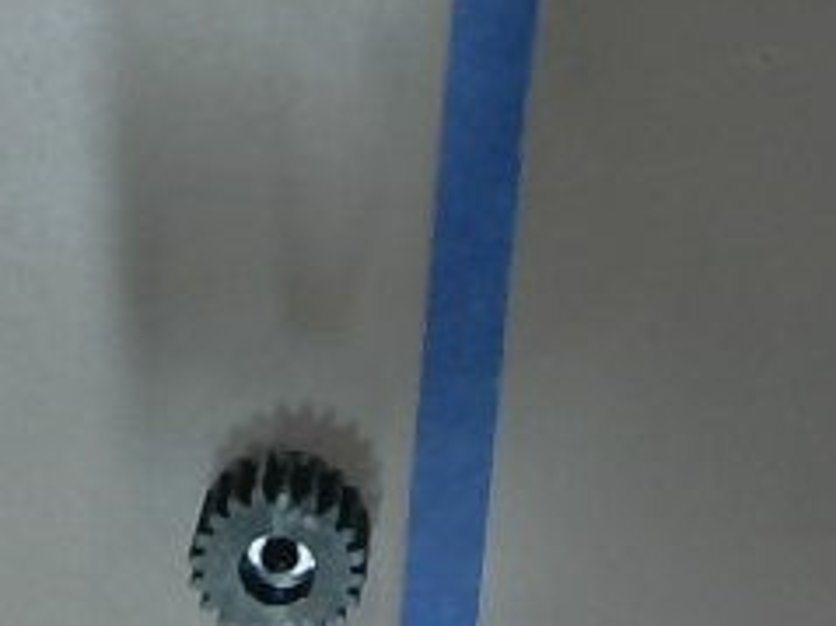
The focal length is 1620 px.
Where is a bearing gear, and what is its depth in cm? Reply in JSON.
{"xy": [281, 540], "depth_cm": 20.3}
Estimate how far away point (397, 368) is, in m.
0.20
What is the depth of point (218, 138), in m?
0.19
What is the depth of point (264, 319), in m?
0.20
